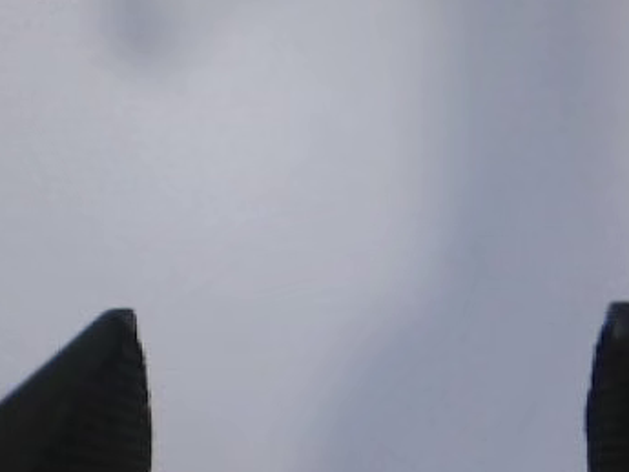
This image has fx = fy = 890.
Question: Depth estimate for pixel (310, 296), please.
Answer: About 0.278 meters from the camera.

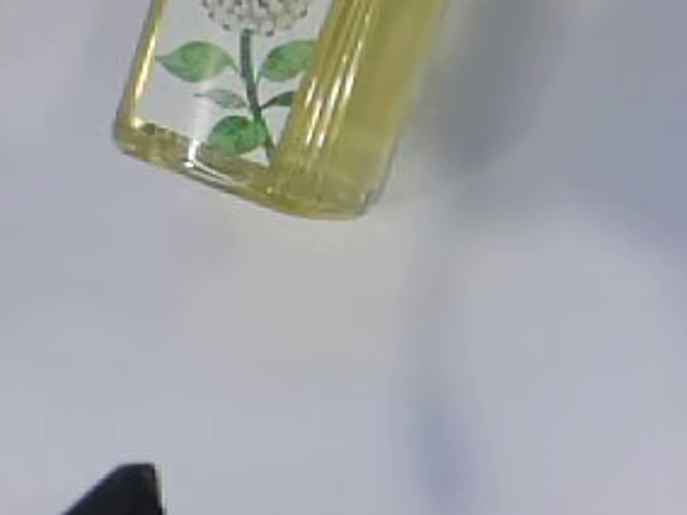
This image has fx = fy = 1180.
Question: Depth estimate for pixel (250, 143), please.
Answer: About 0.277 meters from the camera.

